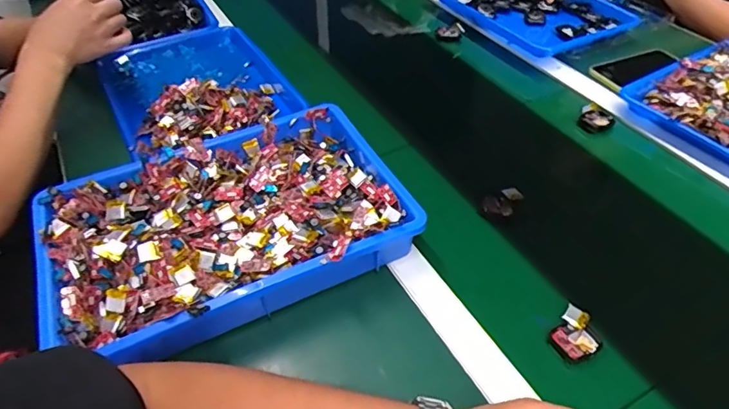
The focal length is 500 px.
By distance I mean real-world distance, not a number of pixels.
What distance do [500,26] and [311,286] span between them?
63.4 centimetres

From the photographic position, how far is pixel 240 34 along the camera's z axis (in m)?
0.860

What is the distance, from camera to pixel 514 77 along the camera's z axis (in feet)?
2.756

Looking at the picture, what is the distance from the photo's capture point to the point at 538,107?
75.2 cm

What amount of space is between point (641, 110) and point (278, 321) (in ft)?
1.935

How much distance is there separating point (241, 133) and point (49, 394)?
345 mm

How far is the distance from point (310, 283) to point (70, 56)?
0.463m

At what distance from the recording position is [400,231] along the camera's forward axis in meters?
0.497

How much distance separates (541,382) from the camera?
458 mm

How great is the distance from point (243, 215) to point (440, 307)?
0.241 m

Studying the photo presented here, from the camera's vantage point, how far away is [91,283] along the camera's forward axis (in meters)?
0.473

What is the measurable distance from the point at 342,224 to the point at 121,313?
0.227 meters

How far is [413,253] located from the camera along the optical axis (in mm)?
565

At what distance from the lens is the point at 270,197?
564mm

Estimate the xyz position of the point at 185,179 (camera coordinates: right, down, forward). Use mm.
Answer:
(-203, -28, 567)

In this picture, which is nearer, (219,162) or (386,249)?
(386,249)

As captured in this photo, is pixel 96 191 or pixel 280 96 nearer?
pixel 96 191

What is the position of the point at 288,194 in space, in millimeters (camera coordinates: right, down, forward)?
(-86, -11, 560)

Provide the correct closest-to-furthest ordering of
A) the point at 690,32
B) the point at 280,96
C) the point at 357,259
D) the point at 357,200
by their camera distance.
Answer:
the point at 357,259 → the point at 357,200 → the point at 280,96 → the point at 690,32

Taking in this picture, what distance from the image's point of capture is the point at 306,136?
0.644 meters

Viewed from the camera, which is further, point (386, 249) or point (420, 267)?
point (420, 267)

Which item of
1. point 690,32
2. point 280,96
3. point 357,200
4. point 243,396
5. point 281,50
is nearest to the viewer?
point 243,396

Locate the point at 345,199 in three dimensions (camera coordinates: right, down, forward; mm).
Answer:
(-21, -5, 547)
